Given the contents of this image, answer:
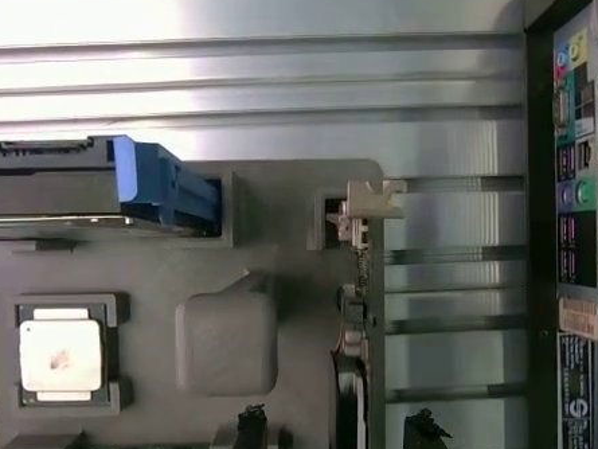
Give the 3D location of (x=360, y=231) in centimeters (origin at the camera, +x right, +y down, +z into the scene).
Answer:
(2.5, 0.3, 21.3)

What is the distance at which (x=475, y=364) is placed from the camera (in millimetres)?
295

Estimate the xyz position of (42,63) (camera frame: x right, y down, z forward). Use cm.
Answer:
(-14.3, -8.9, 30.4)

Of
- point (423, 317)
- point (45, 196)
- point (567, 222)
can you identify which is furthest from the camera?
point (423, 317)

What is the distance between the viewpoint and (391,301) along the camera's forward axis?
297mm

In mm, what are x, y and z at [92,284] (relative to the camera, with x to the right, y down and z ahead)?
(-113, 33, 291)

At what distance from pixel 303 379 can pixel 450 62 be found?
196 millimetres

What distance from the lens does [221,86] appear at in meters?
0.302

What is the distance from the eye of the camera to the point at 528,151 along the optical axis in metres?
0.282

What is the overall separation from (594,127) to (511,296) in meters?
0.101

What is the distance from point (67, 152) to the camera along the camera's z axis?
145 mm

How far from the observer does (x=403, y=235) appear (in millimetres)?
298

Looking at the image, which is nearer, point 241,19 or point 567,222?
point 567,222

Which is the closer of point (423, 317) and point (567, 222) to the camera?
point (567, 222)

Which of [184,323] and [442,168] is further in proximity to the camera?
[442,168]

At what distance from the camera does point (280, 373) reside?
0.291 meters

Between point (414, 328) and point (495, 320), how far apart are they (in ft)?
0.153

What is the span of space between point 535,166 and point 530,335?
9.2cm

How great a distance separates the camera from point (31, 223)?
5.91 inches

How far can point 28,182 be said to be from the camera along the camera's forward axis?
14.3 centimetres

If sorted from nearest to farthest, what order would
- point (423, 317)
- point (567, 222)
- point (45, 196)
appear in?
point (45, 196) < point (567, 222) < point (423, 317)

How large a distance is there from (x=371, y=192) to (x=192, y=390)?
0.270ft

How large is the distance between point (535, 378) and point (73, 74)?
1.005 ft
